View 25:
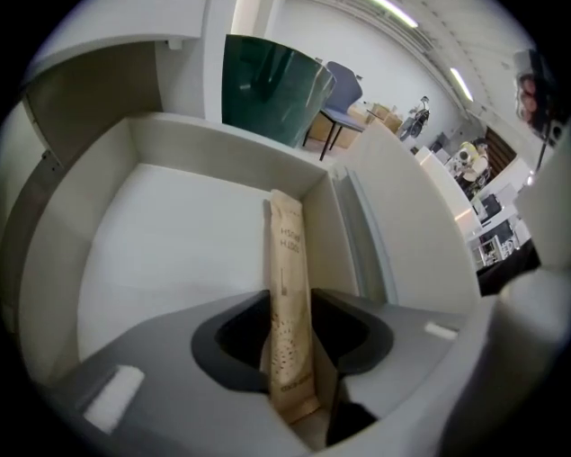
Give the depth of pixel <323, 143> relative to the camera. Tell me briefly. Pixel <323, 143> sits about 1.33 metres away.
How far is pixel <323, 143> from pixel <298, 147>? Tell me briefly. Somewhere around 0.39 metres.
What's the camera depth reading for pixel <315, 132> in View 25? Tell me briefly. It's roughly 1.25 metres from the lens.
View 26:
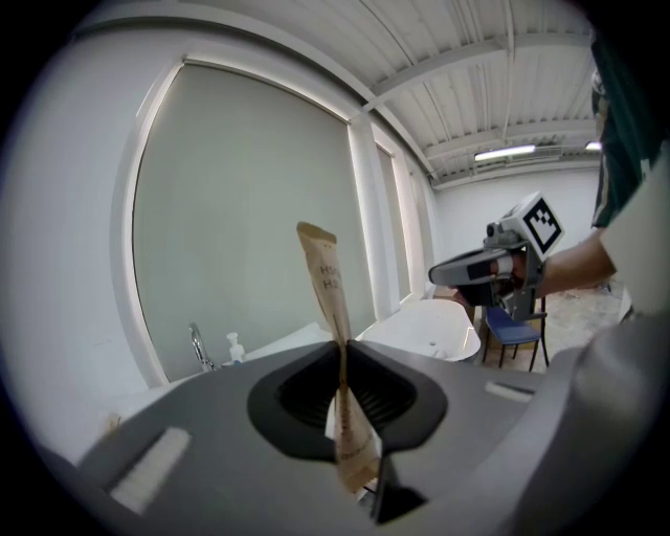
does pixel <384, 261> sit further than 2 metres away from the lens no
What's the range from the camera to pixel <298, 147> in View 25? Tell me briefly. About 1.16 metres.
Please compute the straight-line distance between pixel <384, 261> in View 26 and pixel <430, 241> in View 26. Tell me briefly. It comes to 1.83 metres.
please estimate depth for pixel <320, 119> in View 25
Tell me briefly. Approximately 1.11 metres.
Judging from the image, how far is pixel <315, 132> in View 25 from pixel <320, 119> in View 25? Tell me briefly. It comes to 0.16 metres.
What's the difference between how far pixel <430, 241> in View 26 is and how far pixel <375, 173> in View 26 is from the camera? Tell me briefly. That's about 1.26 metres.
